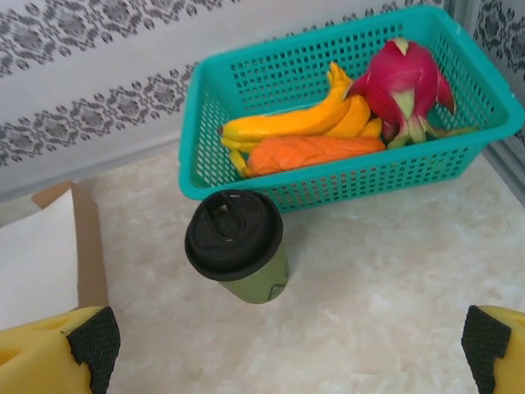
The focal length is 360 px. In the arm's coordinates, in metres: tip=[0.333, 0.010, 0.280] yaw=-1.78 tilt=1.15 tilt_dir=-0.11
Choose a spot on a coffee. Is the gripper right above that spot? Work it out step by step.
Coffee: pixel (236, 245)
Spot straight below the gripper: below the image
Offset right in the image ≈ -0.079 m
Offset up in the image ≈ 0.120 m
Image right, in the arm's axes = (cos(yaw), sin(yaw)) = (cos(-1.78), sin(-1.78)) = (-0.208, -0.978)
Image up, in the arm's axes = (-sin(yaw), cos(yaw)) = (0.978, -0.208)
Move = offset right * image right + offset up * image up = -0.079 * (-0.208, -0.978) + 0.120 * (0.978, -0.208) = (0.134, 0.052) m
New position = tip + move = (0.333, 0.010) + (0.134, 0.052) = (0.467, 0.062) m
Length of the move = sqrt(0.134^2 + 0.052^2) = 0.144 m
Lined up (within 0.02 m)? 0.144 >= 0.02, so no
